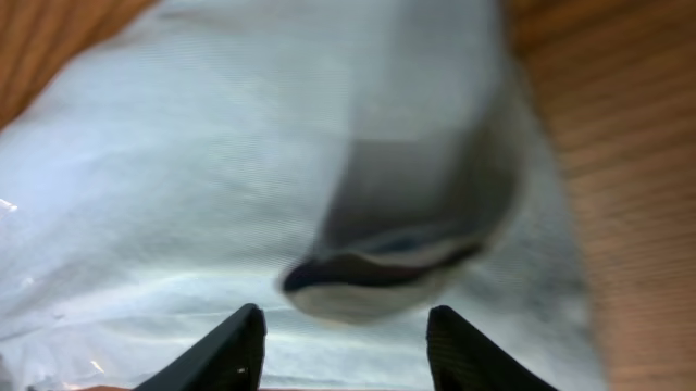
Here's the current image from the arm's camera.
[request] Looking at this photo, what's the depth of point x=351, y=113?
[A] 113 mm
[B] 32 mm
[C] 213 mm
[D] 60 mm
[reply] [A]
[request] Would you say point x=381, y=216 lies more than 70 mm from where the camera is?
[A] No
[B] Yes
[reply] [B]
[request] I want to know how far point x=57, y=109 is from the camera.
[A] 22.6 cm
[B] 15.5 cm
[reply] [B]
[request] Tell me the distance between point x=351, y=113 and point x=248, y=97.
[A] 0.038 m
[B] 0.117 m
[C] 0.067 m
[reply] [A]
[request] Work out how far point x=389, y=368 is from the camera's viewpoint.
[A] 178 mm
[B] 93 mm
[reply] [A]
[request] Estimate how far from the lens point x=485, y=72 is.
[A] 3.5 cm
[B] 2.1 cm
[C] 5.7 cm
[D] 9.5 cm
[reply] [D]
